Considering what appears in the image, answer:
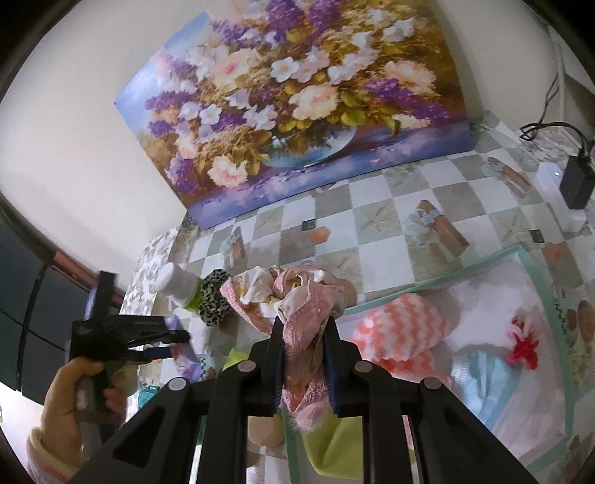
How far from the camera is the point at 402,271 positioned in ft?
0.809

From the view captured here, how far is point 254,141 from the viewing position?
1.126ft

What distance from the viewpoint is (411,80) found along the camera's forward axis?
22.7 cm

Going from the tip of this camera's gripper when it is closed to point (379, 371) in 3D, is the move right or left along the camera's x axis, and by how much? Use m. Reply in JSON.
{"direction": "right", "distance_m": 0.027}

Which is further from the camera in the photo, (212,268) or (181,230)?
(181,230)

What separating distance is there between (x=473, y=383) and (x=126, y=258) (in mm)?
1198

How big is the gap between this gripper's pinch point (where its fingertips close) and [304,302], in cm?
2.3

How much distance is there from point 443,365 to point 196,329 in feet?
1.201

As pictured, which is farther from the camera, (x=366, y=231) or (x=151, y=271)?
(x=151, y=271)

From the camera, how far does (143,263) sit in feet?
2.052

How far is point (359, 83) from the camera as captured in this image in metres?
0.251

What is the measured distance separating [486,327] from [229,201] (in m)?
0.472

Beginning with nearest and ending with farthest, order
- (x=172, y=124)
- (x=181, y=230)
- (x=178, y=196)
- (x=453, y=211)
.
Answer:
(x=453, y=211), (x=172, y=124), (x=178, y=196), (x=181, y=230)

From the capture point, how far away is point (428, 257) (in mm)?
238

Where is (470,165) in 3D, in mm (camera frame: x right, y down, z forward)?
(267, -153, 265)

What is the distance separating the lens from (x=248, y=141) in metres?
0.344

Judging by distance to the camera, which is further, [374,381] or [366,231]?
[366,231]

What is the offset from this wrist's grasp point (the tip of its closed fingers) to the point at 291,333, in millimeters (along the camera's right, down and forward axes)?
(-6, -5, -30)

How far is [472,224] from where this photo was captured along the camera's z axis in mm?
225

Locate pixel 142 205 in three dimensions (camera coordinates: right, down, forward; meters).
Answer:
(-0.493, -0.177, 0.571)

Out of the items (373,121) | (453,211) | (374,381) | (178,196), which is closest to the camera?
(374,381)

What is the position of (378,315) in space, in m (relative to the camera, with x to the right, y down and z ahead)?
(0.068, 0.047, 0.191)

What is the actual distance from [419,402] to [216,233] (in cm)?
48.5

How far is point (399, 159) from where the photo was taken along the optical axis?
327mm

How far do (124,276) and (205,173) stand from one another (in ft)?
3.328

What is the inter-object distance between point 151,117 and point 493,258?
0.578 meters

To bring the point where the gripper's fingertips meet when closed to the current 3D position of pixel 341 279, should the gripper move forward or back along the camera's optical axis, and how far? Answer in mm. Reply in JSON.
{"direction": "forward", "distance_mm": 151}
